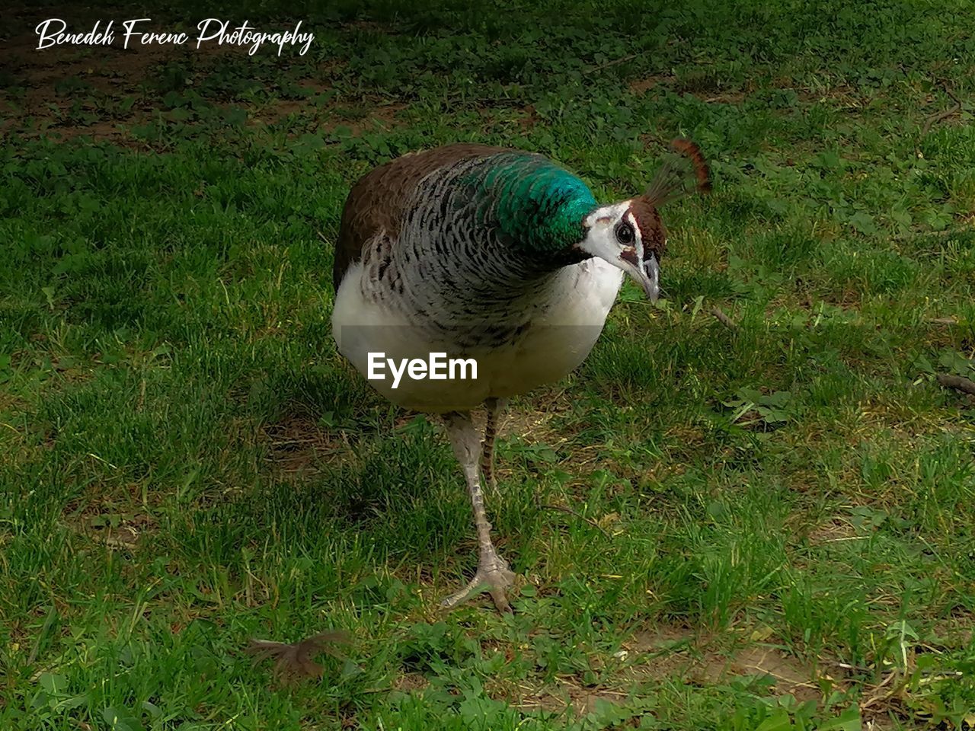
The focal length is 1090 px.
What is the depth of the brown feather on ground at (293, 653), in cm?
289.3
